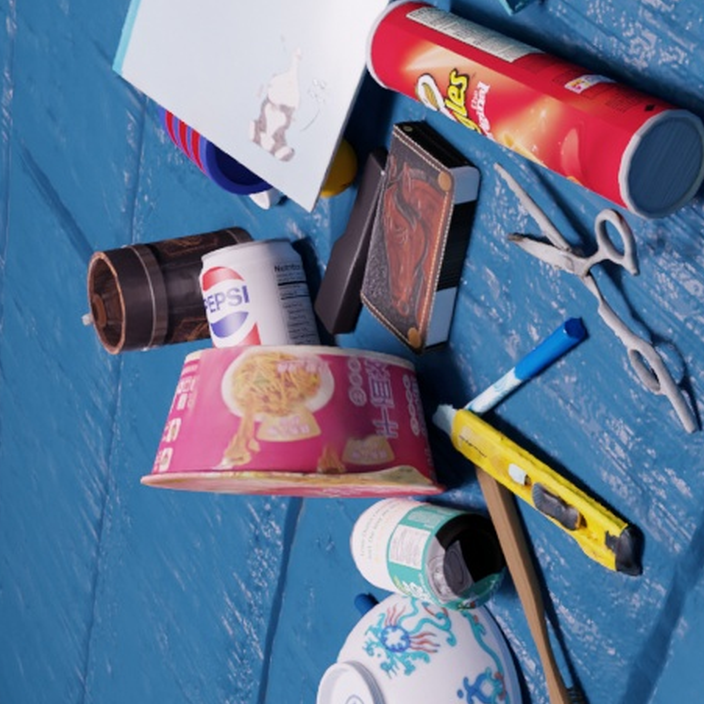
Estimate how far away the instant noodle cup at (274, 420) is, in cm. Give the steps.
Edge pixels: (142, 481), (440, 483)
Real span ≈ 17.6 cm
Span in the image = sqrt((440 - 142)^2 + (483 - 481)^2) = 298 px
Focal length ≈ 1430 px
Depth = focal length * real span / span in the image = 1430 * 17.6 / 298 = 84.5 cm
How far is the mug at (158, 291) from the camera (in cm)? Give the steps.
Edge pixels: (87, 268), (252, 240)
Real span ≈ 12.3 cm
Span in the image = sqrt((252 - 87)^2 + (268 - 240)^2) = 167 px
Depth = focal length * real span / span in the image = 1430 * 12.3 / 167 = 105.3 cm
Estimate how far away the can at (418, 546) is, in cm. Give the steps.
Edge pixels: (350, 538), (505, 568)
Real span ≈ 9.2 cm
Span in the image = sqrt((505 - 350)^2 + (568 - 538)^2) = 158 px
Depth = focal length * real span / span in the image = 1430 * 9.2 / 158 = 83.3 cm
